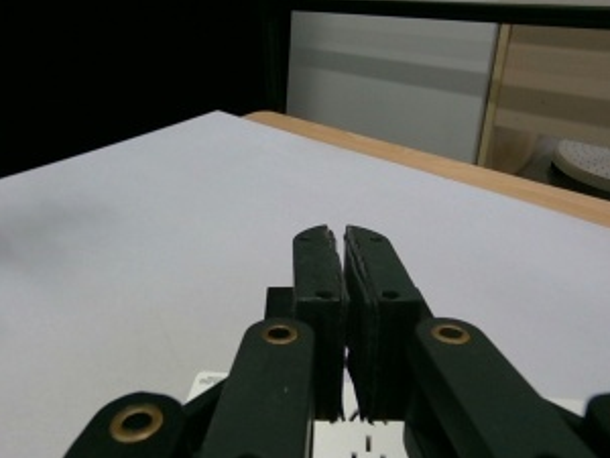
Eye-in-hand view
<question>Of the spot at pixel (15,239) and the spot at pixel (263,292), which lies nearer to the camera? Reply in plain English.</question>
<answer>The spot at pixel (263,292) is closer to the camera.</answer>
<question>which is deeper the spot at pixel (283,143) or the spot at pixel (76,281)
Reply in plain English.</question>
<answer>The spot at pixel (283,143).</answer>
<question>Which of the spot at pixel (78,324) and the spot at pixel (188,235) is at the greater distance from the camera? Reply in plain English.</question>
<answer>My answer is the spot at pixel (188,235).</answer>
